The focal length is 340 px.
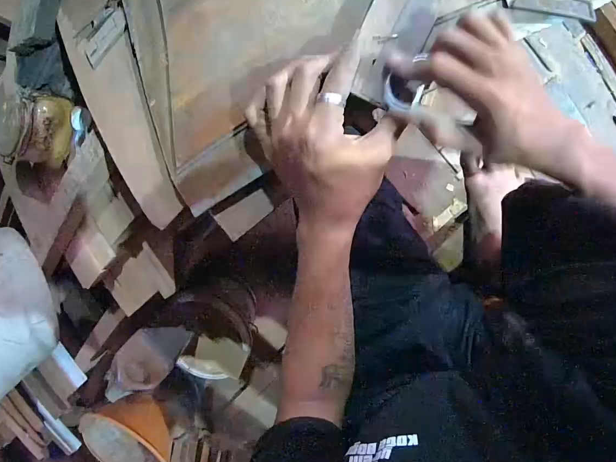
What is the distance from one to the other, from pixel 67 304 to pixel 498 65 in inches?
38.67

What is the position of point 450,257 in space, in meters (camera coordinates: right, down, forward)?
(0.217, 0.043, 0.481)

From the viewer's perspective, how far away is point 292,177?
0.260 meters

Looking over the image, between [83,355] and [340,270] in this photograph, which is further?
[83,355]

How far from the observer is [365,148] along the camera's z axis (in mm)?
240

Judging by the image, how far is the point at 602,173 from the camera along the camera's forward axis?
18.7cm

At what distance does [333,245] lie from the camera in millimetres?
274

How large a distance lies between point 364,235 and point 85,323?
75.6cm

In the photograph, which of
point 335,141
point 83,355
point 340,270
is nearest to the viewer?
point 335,141

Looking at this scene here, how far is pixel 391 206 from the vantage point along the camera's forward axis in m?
0.440

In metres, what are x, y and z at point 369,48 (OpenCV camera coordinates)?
(0.043, -0.139, 0.226)

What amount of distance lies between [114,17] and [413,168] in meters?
0.861

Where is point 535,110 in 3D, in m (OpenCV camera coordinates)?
(0.158, -0.084, 0.185)

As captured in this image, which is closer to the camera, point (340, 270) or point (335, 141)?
point (335, 141)

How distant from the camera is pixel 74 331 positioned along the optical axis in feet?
2.348

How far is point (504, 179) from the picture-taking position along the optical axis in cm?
42.0

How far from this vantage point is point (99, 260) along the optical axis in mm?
507

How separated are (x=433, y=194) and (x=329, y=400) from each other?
785mm

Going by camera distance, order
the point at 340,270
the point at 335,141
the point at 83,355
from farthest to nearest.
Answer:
the point at 83,355 → the point at 340,270 → the point at 335,141

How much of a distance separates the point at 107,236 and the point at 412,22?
52.6 centimetres

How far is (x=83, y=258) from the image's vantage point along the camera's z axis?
0.504 m

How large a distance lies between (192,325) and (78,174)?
0.477 meters
